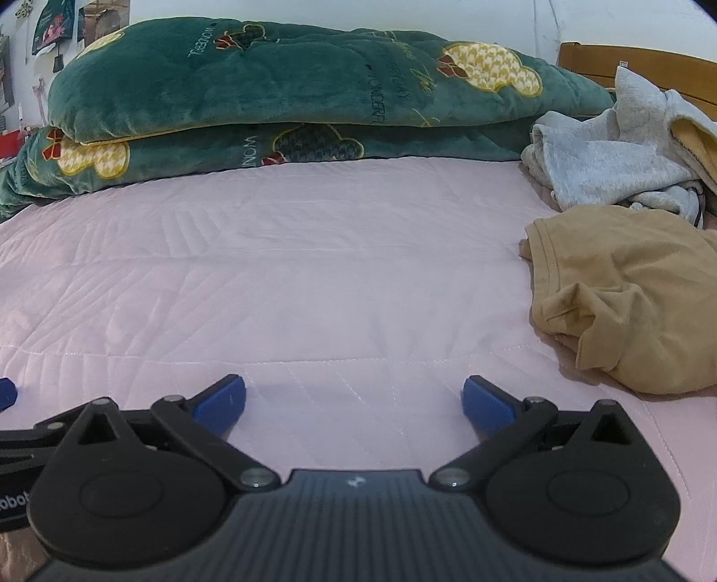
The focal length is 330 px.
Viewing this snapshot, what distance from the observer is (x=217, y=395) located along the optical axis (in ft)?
0.345

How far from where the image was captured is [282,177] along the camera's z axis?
0.463 meters

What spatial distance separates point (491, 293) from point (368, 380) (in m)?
0.111

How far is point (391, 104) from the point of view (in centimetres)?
50.2

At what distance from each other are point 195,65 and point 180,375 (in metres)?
0.606

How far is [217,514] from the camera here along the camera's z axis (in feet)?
0.146

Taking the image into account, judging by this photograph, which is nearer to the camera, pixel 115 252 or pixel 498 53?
pixel 115 252

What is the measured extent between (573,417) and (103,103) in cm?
70.3

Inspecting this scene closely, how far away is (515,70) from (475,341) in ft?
2.188

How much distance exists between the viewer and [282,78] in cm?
45.7

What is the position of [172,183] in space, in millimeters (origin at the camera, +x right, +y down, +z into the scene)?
(-304, -195, 474)

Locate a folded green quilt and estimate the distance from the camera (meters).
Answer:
(291, 99), 0.463 meters

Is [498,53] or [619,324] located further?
[498,53]

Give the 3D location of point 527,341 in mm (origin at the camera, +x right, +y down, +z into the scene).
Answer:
(98, 24, 171)

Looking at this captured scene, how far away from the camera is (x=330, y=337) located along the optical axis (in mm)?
177

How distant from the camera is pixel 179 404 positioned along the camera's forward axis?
0.087m

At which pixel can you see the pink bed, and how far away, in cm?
(291,278), 22.5 cm

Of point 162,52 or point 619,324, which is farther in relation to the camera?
point 162,52

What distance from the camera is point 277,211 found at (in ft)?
1.112

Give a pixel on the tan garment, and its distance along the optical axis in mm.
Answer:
(628, 296), 129 mm
